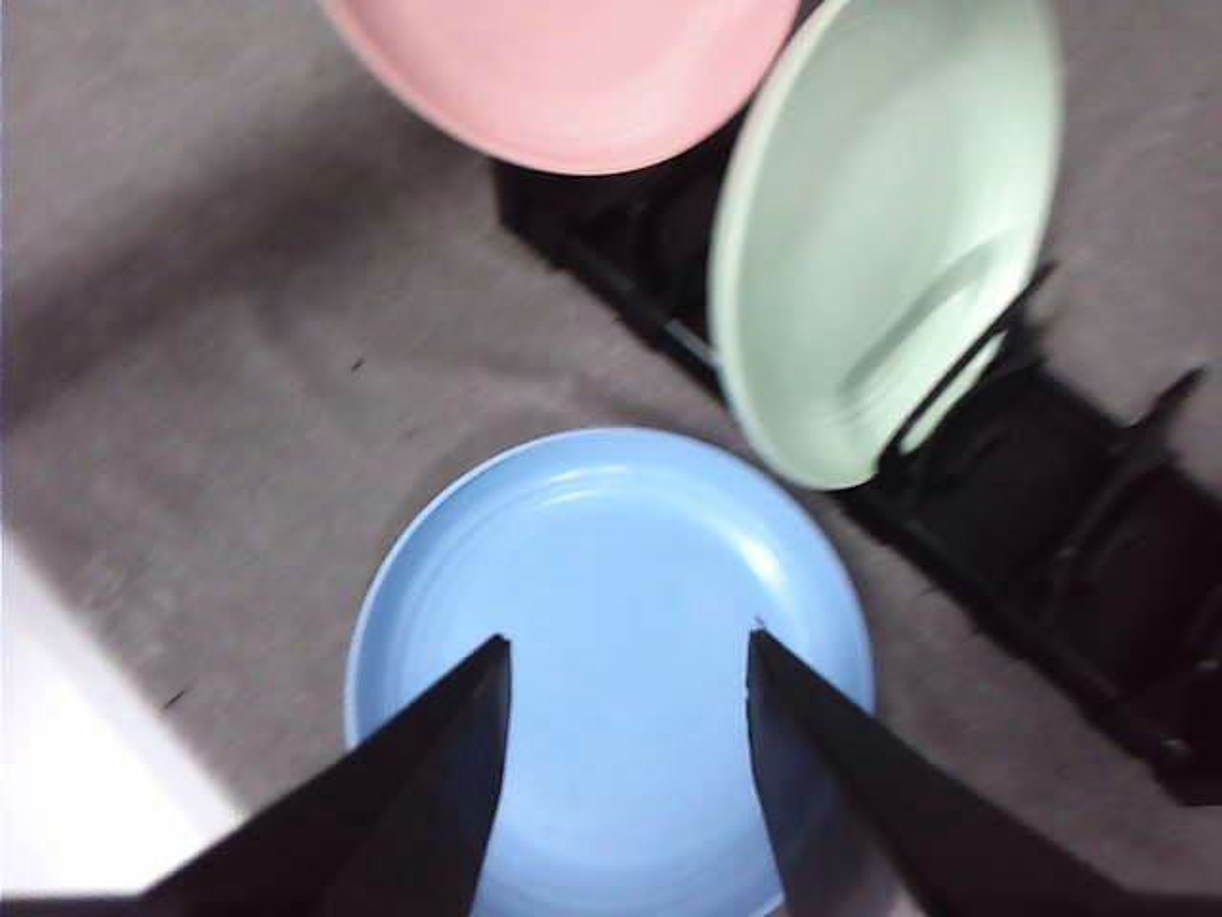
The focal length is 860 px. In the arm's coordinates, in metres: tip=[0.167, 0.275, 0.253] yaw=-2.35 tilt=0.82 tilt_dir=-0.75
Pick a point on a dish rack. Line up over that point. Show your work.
Dish rack: at (1054, 514)
Where the gripper would land: (642, 794)
Error right in the picture ~ 0.181 m
Error up in the picture ~ 0.117 m
Picture right, in the arm's axes = (cos(yaw), sin(yaw)) = (cos(-2.35), sin(-2.35)) = (-0.703, -0.711)
Picture up, in the arm's axes = (-sin(yaw), cos(yaw)) = (0.711, -0.703)
Move = error right * picture right + error up * picture up = 0.181 * (-0.703, -0.711) + 0.117 * (0.711, -0.703) = (-0.044, -0.211) m
New position = tip + move = (0.167, 0.275) + (-0.044, -0.211) = (0.123, 0.064) m
Distance to move = sqrt((-0.044)**2 + (-0.211)**2) = 0.216 m
Already lined up (within 0.02 m)? 0.216 >= 0.02, so no
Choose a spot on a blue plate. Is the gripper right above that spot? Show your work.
Blue plate: at (625, 553)
Where the gripper would land: (642, 794)
Error right in the picture ~ -0.008 m
Error up in the picture ~ 0.095 m
Picture right, in the arm's axes = (cos(yaw), sin(yaw)) = (cos(-2.35), sin(-2.35)) = (-0.703, -0.711)
Picture up, in the arm's axes = (-sin(yaw), cos(yaw)) = (0.711, -0.703)
Move = error right * picture right + error up * picture up = -0.008 * (-0.703, -0.711) + 0.095 * (0.711, -0.703) = (0.073, -0.061) m
New position = tip + move = (0.167, 0.275) + (0.073, -0.061) = (0.240, 0.214) m
Distance to move = sqrt(0.073**2 + (-0.061)**2) = 0.095 m
Lined up (within 0.02 m)? 0.095 >= 0.02, so no
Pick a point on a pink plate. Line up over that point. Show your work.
Pink plate: at (583, 86)
Where the gripper would land: (642, 794)
Error right in the picture ~ -0.022 m
Error up in the picture ~ 0.237 m
Picture right, in the arm's axes = (cos(yaw), sin(yaw)) = (cos(-2.35), sin(-2.35)) = (-0.703, -0.711)
Picture up, in the arm's axes = (-sin(yaw), cos(yaw)) = (0.711, -0.703)
Move = error right * picture right + error up * picture up = -0.022 * (-0.703, -0.711) + 0.237 * (0.711, -0.703) = (0.184, -0.151) m
New position = tip + move = (0.167, 0.275) + (0.184, -0.151) = (0.351, 0.124) m
Distance to move = sqrt(0.184**2 + (-0.151)**2) = 0.238 m
Already lined up (within 0.02 m)? 0.238 >= 0.02, so no
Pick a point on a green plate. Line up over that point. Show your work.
Green plate: at (892, 176)
Where the gripper would land: (642, 794)
Error right in the picture ~ 0.100 m
Error up in the picture ~ 0.226 m
Picture right, in the arm's axes = (cos(yaw), sin(yaw)) = (cos(-2.35), sin(-2.35)) = (-0.703, -0.711)
Picture up, in the arm's axes = (-sin(yaw), cos(yaw)) = (0.711, -0.703)
Move = error right * picture right + error up * picture up = 0.100 * (-0.703, -0.711) + 0.226 * (0.711, -0.703) = (0.090, -0.230) m
New position = tip + move = (0.167, 0.275) + (0.090, -0.230) = (0.257, 0.045) m
Distance to move = sqrt(0.090**2 + (-0.230)**2) = 0.247 m
Already lined up (within 0.02 m)? 0.247 >= 0.02, so no
